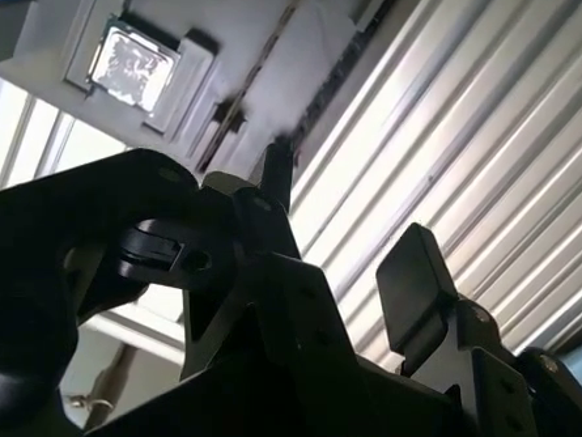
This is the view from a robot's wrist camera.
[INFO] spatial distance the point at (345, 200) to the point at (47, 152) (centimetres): 17.6
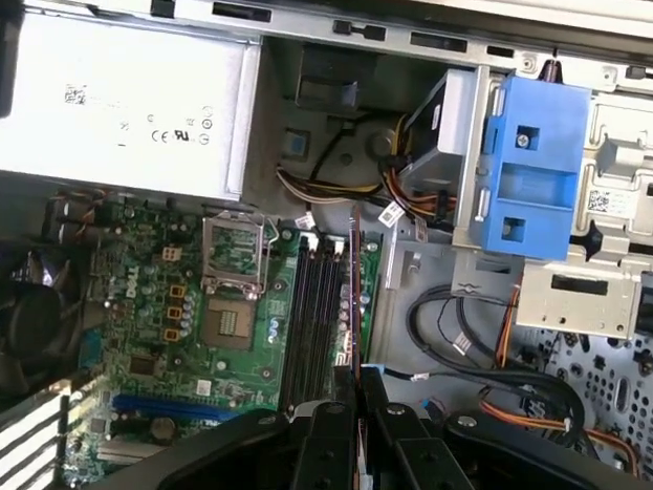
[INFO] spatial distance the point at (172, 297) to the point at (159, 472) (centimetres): 28.1
